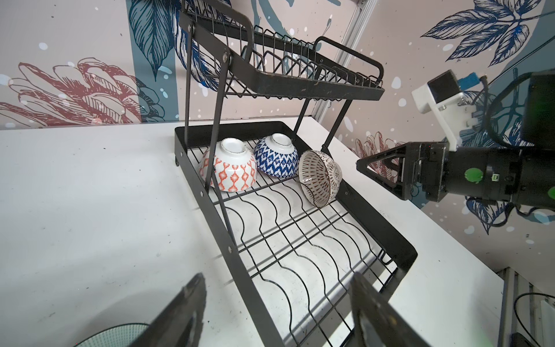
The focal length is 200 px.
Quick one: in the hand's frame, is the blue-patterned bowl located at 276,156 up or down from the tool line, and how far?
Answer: down 2.9 in
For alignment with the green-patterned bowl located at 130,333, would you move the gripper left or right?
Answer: left
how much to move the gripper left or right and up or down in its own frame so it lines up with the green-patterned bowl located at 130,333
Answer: left 5.0 in; down 4.3 in
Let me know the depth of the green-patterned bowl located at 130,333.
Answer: 6.7 in
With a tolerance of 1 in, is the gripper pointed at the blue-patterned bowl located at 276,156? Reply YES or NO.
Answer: NO
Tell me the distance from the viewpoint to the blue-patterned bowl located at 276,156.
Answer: 16.2 in
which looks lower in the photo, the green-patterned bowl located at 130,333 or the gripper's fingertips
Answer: the green-patterned bowl located at 130,333
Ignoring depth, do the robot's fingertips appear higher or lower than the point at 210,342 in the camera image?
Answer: higher
